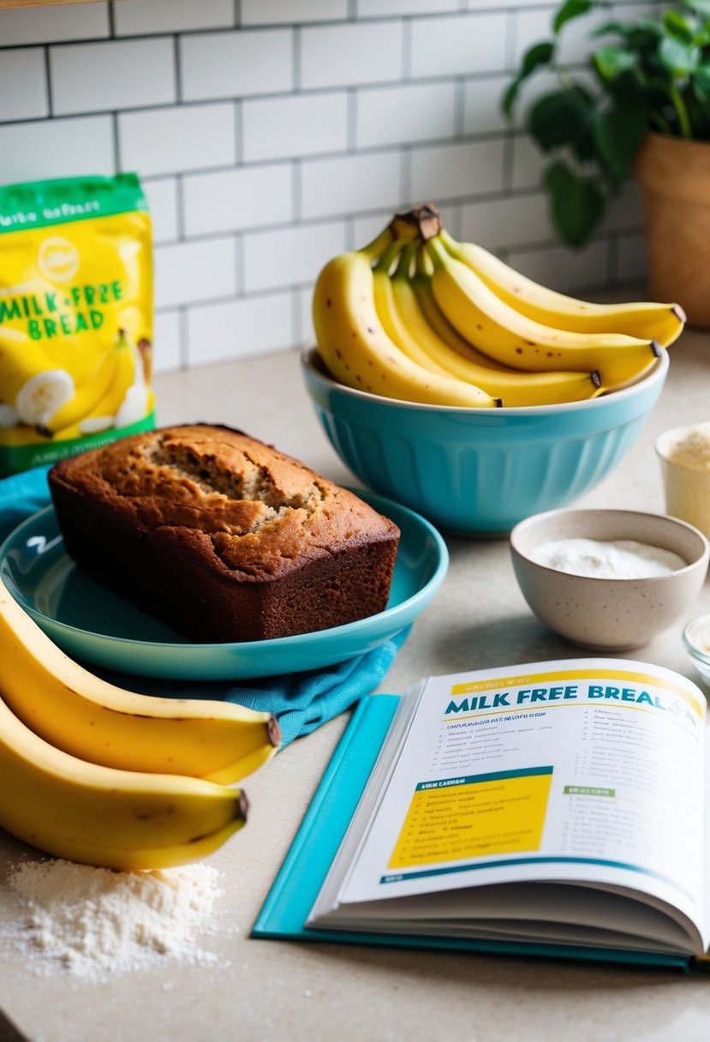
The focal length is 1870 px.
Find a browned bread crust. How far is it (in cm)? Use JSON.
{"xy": [223, 534], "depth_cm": 101.5}
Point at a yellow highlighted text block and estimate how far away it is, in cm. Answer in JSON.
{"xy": [473, 821], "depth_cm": 87.9}
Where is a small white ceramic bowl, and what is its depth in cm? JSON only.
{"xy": [608, 597], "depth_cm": 102.5}
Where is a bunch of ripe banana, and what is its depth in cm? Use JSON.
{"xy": [473, 326], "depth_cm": 114.9}
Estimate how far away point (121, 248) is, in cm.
126.1
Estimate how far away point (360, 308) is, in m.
1.142
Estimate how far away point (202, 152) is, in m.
1.388
